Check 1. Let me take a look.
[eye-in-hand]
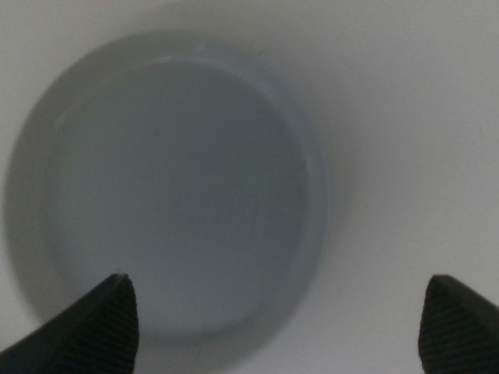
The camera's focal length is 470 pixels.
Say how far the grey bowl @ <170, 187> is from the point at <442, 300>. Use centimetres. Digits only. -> 19.1
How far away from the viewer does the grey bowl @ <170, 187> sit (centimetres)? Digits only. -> 27.3
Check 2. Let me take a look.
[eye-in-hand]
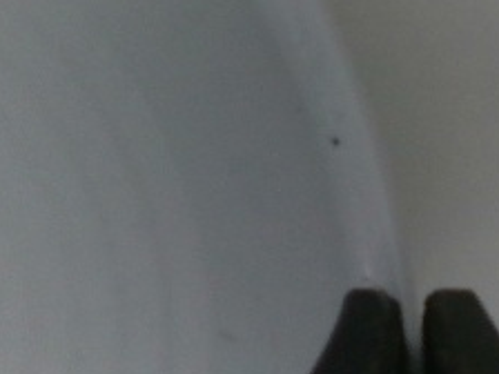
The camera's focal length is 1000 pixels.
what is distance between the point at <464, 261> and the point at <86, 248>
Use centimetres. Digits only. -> 5.7
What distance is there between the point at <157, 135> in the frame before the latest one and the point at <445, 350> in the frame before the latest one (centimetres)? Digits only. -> 20.9
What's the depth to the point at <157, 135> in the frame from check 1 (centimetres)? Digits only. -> 27.8
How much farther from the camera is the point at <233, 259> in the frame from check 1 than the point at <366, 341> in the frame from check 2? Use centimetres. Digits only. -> 15.8
